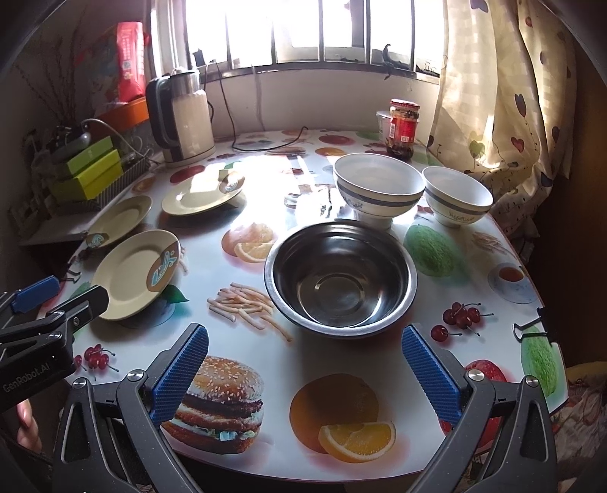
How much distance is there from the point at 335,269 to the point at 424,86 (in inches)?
27.64

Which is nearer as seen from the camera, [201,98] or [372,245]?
[372,245]

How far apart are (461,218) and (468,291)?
0.313ft

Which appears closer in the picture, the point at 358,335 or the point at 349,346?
the point at 358,335

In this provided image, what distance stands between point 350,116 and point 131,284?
27.64 inches

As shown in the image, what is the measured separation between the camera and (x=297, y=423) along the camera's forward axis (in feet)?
0.447

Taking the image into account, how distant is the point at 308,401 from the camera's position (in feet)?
0.488

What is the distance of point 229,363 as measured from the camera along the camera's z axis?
0.171 m

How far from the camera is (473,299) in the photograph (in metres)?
0.200

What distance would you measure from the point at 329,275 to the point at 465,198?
9.81 inches

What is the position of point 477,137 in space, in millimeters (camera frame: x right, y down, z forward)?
(445, -308, 413)

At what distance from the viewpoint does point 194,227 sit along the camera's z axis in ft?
0.992

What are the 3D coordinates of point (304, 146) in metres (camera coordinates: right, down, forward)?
(0.003, -0.265, 0.515)

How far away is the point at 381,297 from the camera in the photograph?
202 mm

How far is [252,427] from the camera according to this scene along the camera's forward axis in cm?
13.4

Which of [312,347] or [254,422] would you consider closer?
[254,422]

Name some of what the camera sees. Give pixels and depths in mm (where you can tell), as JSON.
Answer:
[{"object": "large white bowl", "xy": [379, 188]}, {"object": "curtain", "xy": [501, 95]}, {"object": "red-lidded jar", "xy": [404, 127], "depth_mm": 410}, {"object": "steel bowl", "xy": [340, 279], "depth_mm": 225}, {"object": "small white bowl", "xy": [457, 197]}]

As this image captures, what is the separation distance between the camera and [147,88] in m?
0.301
